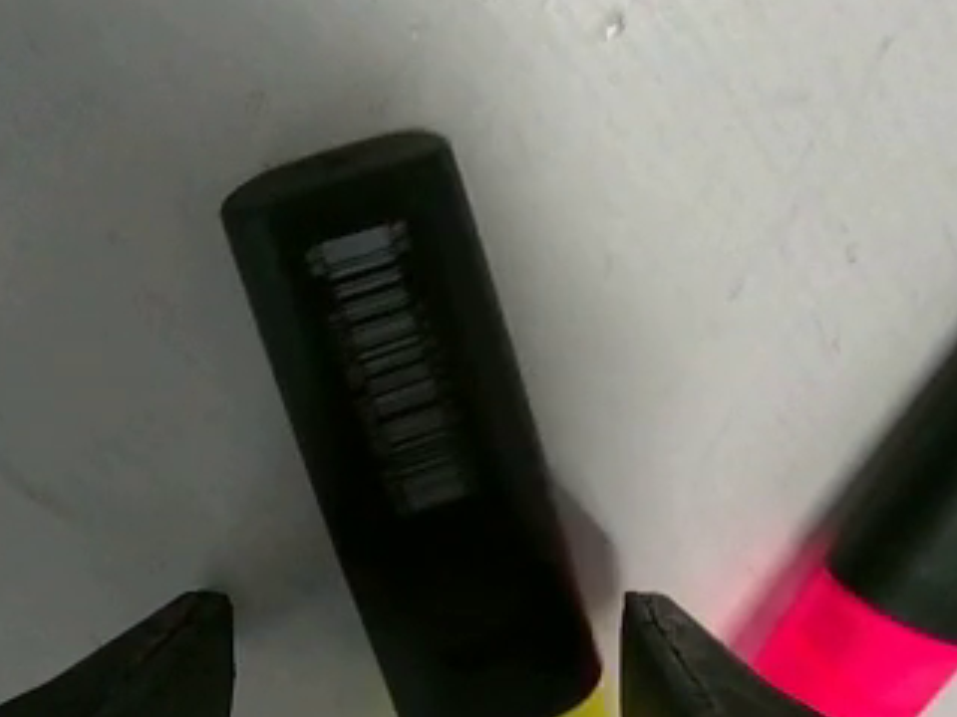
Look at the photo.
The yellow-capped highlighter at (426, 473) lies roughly 26 mm from the fingertips.
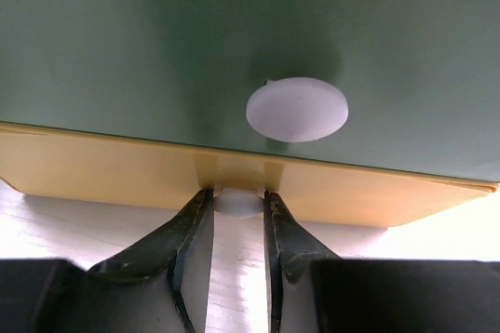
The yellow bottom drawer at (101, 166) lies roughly 54 mm from the fingertips.
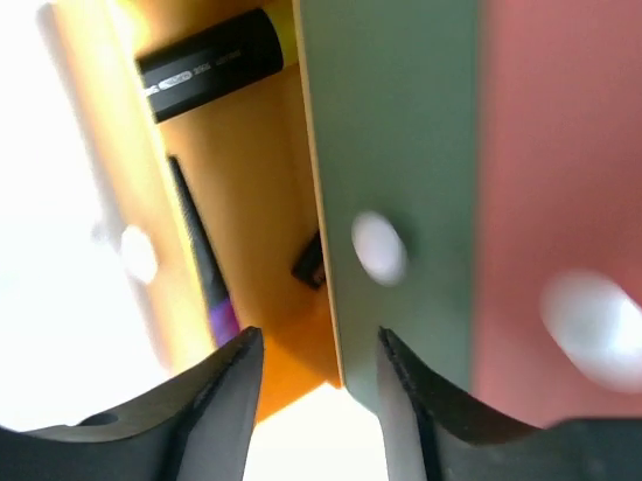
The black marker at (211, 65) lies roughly 130 mm from the fingertips.
